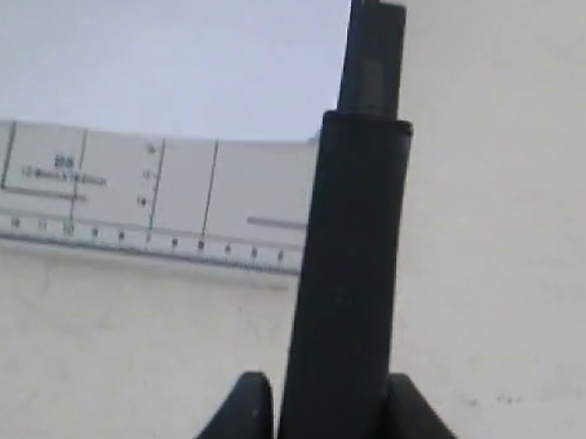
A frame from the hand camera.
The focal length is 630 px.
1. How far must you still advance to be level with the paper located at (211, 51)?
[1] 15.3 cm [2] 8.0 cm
[1] 15.3 cm
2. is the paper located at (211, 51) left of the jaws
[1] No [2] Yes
[2] Yes
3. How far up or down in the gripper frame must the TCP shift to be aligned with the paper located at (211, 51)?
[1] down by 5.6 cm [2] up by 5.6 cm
[2] up by 5.6 cm
